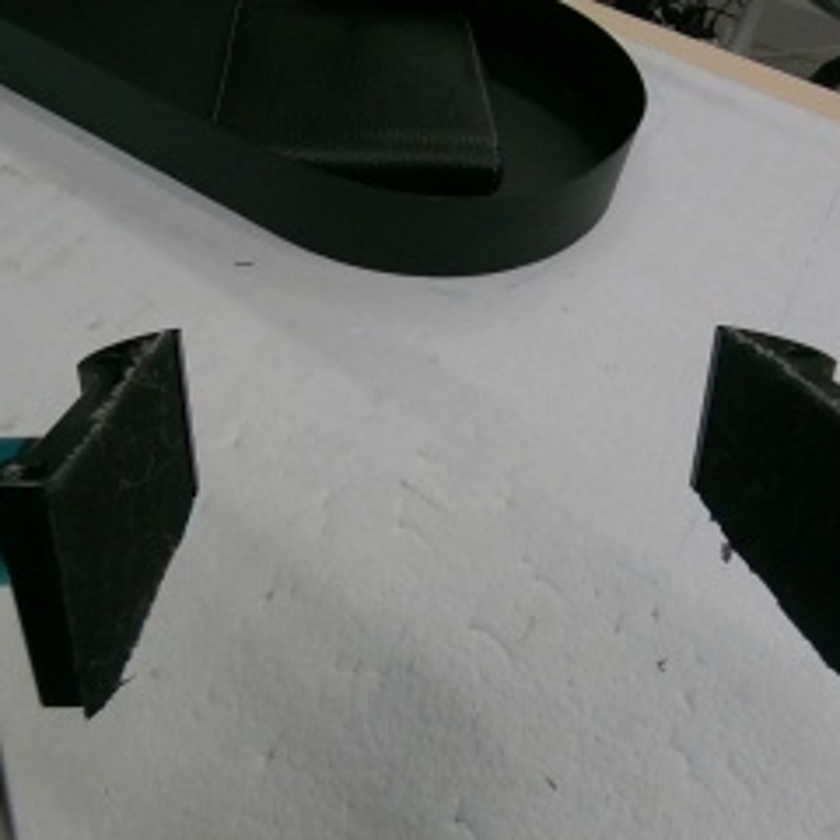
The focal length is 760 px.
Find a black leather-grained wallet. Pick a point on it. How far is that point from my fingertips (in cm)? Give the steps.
Where the fingertips would meet: at (444, 463), depth ≈ 11.2 cm
Black leather-grained wallet: at (351, 78), depth ≈ 27.4 cm
Forward = object depth − fingertip depth = 27.4 − 11.2 = 16.2 cm
Right of the fingertips ≈ -2.0 cm
Down from the fingertips ≈ -12.9 cm
Distance = √(forward² + right² + down²) = √(16.2² + (-2.0)² + (-12.9)²) = 20.8 cm
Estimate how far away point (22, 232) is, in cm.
23.1
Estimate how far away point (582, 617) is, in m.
0.17
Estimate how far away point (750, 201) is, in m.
0.28
